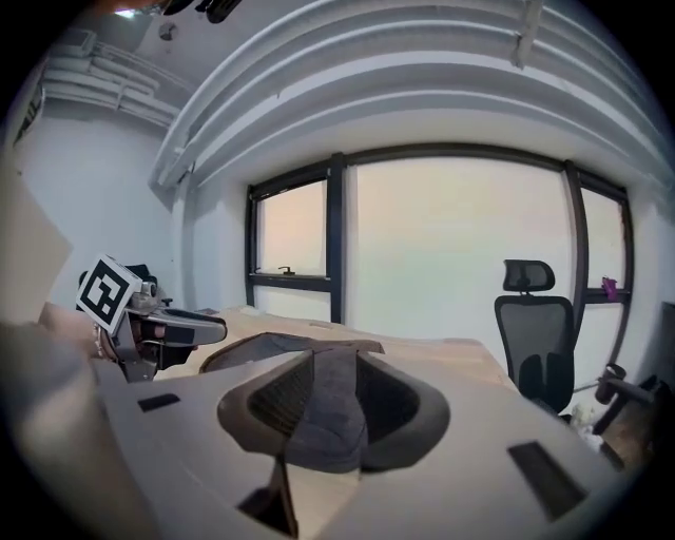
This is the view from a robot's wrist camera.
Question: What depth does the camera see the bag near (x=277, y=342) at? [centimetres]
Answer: 45.2 cm

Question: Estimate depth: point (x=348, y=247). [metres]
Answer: 1.024 m

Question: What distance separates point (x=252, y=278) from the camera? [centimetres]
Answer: 134.7 cm

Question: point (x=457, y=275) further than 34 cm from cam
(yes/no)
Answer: yes

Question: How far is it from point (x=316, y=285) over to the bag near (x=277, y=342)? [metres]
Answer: 0.637 m

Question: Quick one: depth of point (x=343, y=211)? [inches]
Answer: 37.2 in

